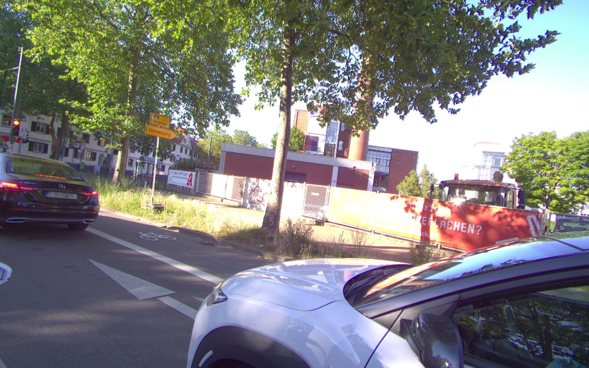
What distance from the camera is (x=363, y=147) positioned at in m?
54.5

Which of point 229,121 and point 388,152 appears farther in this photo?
point 388,152

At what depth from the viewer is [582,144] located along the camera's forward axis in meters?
23.2

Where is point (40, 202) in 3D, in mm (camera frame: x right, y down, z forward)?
(-4538, 173, 5392)

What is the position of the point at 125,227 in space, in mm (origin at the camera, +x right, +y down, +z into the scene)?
(-4562, 898, 8129)

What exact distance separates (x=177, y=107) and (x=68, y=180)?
16.8 m

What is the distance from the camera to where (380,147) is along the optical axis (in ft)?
205

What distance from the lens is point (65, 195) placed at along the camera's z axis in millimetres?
5716

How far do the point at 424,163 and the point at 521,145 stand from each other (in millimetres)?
28674

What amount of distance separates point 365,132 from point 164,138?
720 centimetres

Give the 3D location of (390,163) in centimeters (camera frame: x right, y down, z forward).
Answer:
(1958, -560, 6238)

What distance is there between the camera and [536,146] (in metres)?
24.4

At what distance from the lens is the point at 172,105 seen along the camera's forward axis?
60.6 feet

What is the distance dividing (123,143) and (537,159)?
105 ft

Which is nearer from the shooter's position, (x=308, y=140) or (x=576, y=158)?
(x=576, y=158)

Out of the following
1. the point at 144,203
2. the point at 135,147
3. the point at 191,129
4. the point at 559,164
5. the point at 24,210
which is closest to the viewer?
the point at 24,210

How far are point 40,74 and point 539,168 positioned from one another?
4330cm

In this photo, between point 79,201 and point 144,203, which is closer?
point 79,201

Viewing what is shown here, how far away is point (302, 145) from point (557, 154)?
113 ft

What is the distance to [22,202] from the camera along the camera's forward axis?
5.17 meters

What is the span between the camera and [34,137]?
47.1 meters

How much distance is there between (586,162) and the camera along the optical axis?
2245 centimetres

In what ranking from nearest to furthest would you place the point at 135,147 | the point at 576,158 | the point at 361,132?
the point at 361,132 < the point at 576,158 < the point at 135,147
